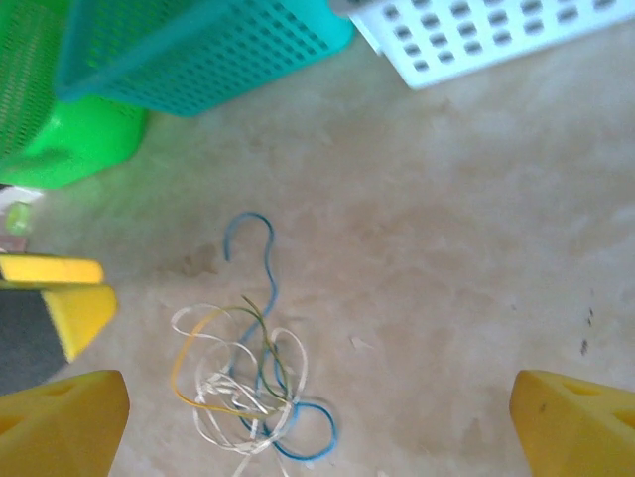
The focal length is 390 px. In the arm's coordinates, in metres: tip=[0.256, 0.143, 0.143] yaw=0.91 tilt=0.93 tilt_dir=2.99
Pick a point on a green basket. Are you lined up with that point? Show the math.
Green basket: pixel (56, 143)
Spot straight below the gripper: (461, 379)
Error right in the picture: about -0.309 m
Error up in the picture: about 0.202 m
Picture right, in the arm's axes = (cos(yaw), sin(yaw)) = (cos(0.91), sin(0.91)) = (0.614, 0.790)
Picture up, in the arm's axes = (-sin(yaw), cos(yaw)) = (-0.790, 0.614)
Move = error right * picture right + error up * picture up = -0.309 * (0.614, 0.790) + 0.202 * (-0.790, 0.614) = (-0.349, -0.120) m
Goal = tip + move = (0.256, 0.143) + (-0.349, -0.120) = (-0.093, 0.023) m
Length of the move = sqrt((-0.349)^2 + (-0.120)^2) = 0.369 m
Lined up (within 0.02 m)? 0.369 >= 0.02, so no
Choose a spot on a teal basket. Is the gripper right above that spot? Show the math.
Teal basket: pixel (175, 57)
Spot straight below the gripper: (461, 379)
Error right in the picture: about -0.147 m
Error up in the picture: about 0.215 m
Picture right, in the arm's axes = (cos(yaw), sin(yaw)) = (cos(0.91), sin(0.91)) = (0.614, 0.790)
Picture up, in the arm's axes = (-sin(yaw), cos(yaw)) = (-0.790, 0.614)
Move = error right * picture right + error up * picture up = -0.147 * (0.614, 0.790) + 0.215 * (-0.790, 0.614) = (-0.260, 0.016) m
Goal = tip + move = (0.256, 0.143) + (-0.260, 0.016) = (-0.004, 0.159) m
Length of the move = sqrt((-0.260)^2 + 0.016^2) = 0.260 m
Lined up (within 0.02 m)? 0.260 >= 0.02, so no
